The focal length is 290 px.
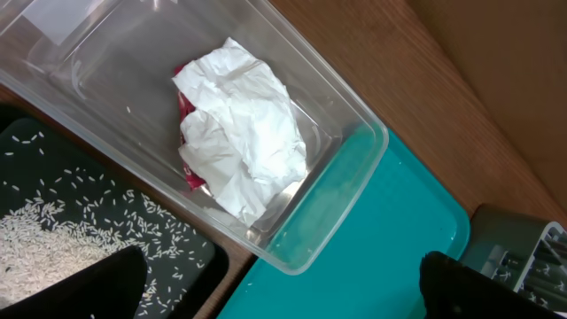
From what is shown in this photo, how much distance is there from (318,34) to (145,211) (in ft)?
1.025

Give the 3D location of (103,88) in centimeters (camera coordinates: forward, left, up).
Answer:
(29.9, 19.0, 7.6)

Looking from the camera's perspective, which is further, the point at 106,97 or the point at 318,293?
the point at 318,293

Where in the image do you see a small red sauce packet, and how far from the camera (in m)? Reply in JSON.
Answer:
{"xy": [183, 98], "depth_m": 0.291}

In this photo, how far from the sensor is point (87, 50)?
0.292 meters

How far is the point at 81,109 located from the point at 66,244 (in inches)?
5.51

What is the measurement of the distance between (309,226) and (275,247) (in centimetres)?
5.7

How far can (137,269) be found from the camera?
9.1cm

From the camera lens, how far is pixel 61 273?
0.960 feet

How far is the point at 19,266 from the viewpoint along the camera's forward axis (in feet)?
0.921

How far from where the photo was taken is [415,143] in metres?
0.461

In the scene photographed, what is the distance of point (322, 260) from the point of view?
0.406 metres

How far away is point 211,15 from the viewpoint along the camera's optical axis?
0.332 m

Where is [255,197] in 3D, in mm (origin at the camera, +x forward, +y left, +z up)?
(337, 34, -43)

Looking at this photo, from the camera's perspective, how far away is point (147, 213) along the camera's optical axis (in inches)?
12.65

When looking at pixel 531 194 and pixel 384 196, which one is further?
pixel 531 194

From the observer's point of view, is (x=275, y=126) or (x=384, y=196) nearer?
(x=275, y=126)

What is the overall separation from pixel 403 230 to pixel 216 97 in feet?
1.159
